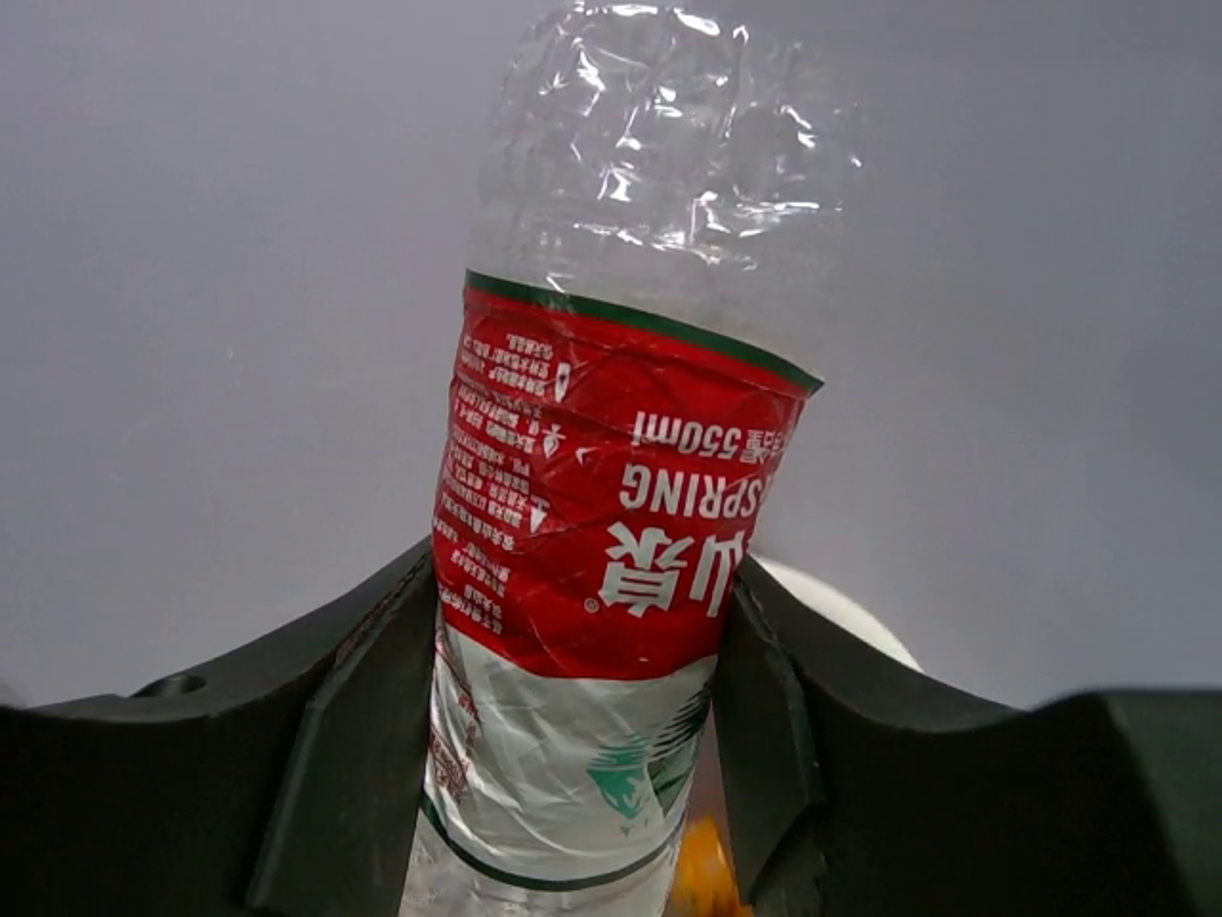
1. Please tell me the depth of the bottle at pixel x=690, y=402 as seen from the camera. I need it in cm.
around 10.5 centimeters
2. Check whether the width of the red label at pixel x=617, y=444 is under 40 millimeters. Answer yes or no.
no
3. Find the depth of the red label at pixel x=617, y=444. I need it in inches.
around 4.2 inches
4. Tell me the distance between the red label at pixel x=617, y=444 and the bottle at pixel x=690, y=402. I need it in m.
around 0.012 meters
